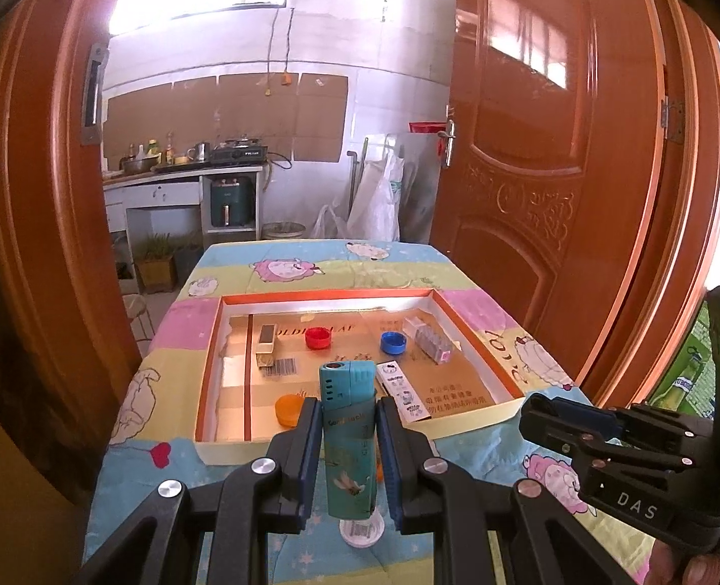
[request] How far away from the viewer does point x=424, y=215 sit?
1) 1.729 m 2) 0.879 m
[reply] 1
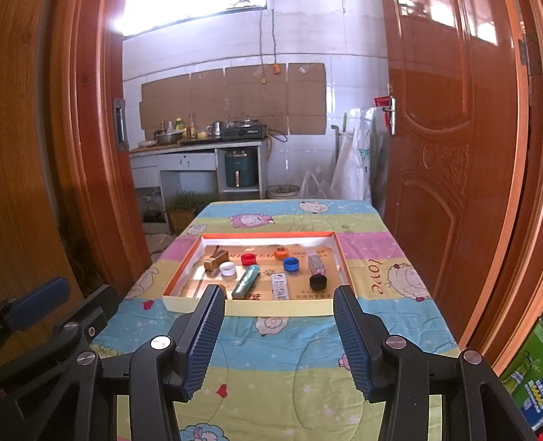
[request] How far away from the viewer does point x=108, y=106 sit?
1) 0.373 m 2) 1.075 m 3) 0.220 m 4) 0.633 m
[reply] 1
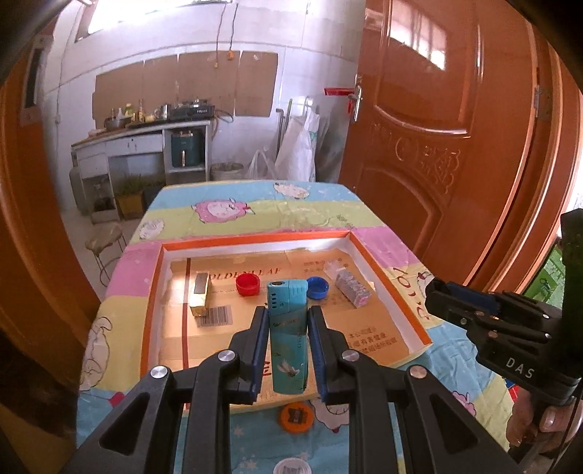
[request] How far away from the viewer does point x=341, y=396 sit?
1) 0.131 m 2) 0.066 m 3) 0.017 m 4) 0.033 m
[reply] 2
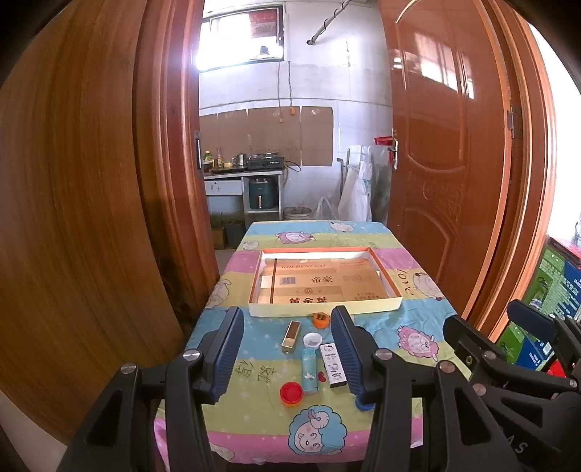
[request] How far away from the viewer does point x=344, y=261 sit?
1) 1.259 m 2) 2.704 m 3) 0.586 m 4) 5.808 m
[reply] 3
